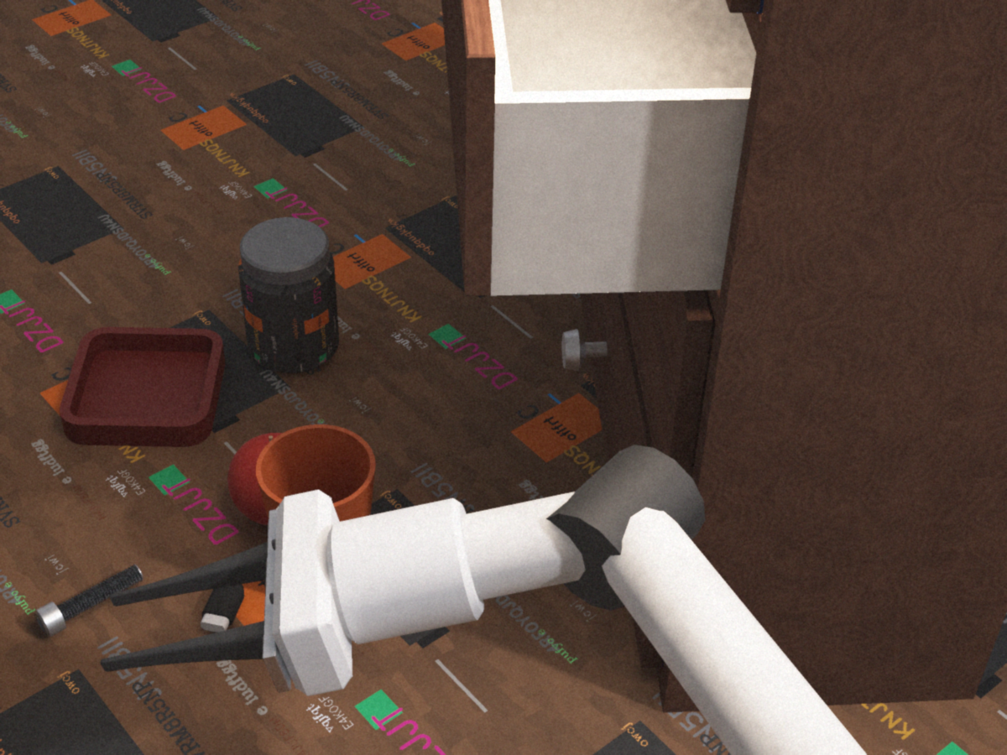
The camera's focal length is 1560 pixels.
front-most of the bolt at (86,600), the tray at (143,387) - the bolt
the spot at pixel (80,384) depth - 108.8 centimeters
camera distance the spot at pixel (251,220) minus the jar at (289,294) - 18.9 centimeters
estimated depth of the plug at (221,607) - 94.8 centimeters
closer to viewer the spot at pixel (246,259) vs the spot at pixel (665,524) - the spot at pixel (665,524)
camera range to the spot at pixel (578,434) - 108.2 centimeters
